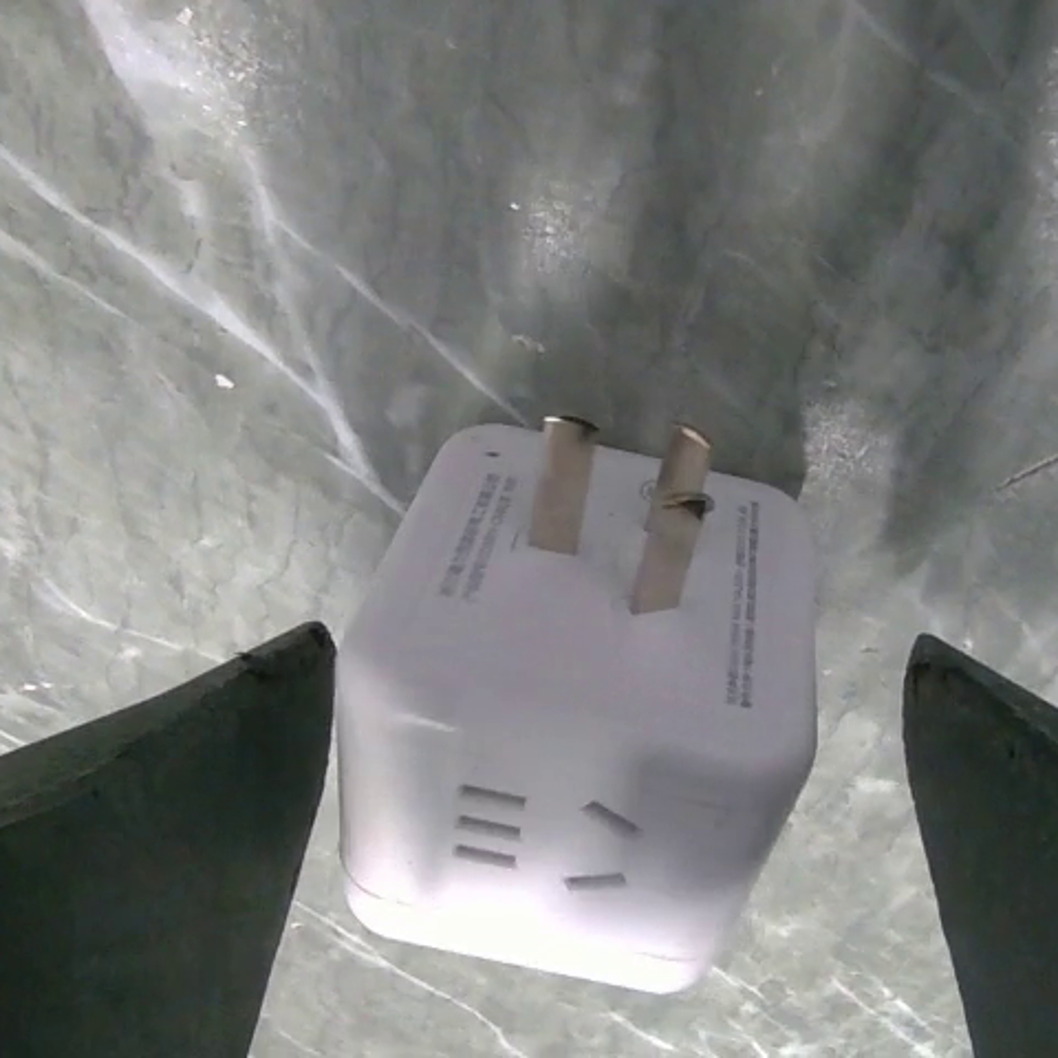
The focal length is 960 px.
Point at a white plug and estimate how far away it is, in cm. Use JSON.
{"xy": [580, 662], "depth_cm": 10.9}
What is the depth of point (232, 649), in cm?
18.7
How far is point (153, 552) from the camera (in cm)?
17.3
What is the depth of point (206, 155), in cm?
12.6
